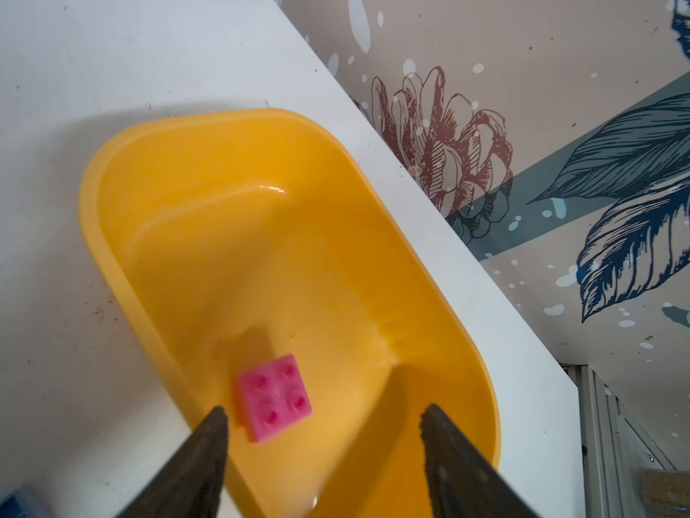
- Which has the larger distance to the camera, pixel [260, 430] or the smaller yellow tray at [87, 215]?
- pixel [260, 430]
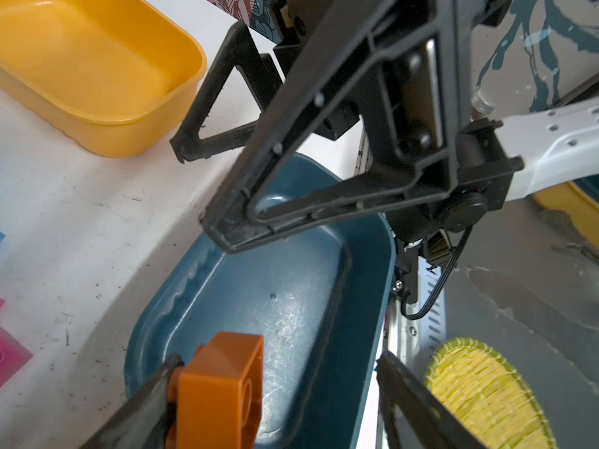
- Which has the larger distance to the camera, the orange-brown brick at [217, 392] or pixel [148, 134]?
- pixel [148, 134]
